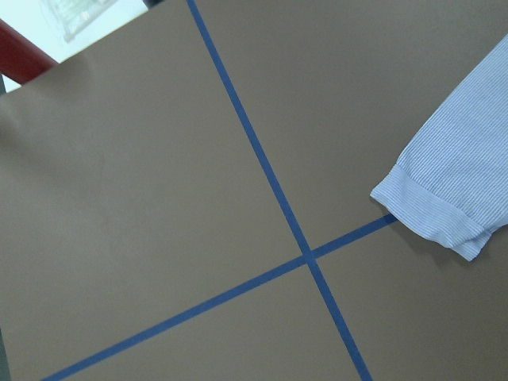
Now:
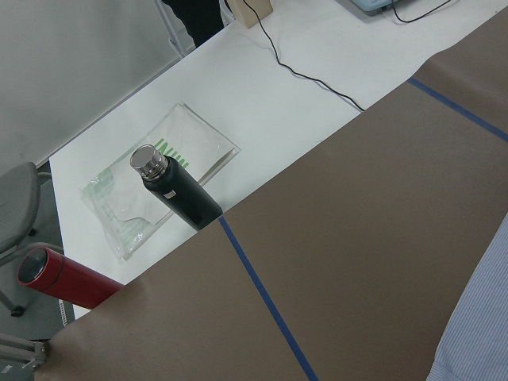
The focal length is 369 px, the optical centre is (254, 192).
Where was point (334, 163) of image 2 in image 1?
out of view
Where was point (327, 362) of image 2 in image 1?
[286, 157]
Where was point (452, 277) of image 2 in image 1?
[437, 85]
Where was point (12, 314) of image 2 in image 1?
out of view
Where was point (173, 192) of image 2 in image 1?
out of view
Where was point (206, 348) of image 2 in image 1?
[158, 135]
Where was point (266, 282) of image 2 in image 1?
[231, 72]
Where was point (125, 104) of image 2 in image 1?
out of view
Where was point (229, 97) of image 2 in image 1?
out of view
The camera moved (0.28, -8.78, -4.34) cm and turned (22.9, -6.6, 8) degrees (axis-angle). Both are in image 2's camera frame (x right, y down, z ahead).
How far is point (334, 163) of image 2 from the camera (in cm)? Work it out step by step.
Match in image 1: out of view, so can't triangulate
Depth ≈ 59.9 cm
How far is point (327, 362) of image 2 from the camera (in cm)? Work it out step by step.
Match in image 1: (286, 157)
Lens distortion: small
Corrected for the turn = (286, 157) rotated by (-22.9, 6.6, -8) degrees = (337, 301)
Shift in y = 301 − 362 = -61 px
Pixels from centre = 301 − 192 = 109 px
Depth = (focal length × move down − pixels from centre × move ahead) ÷ shift = (369 × (-8.78) − 109 × (-4.34)) ÷ (-61) = (-3239.82 − (-473.06)) ÷ (-61) = -2766.76 ÷ (-61) = 45.4 cm
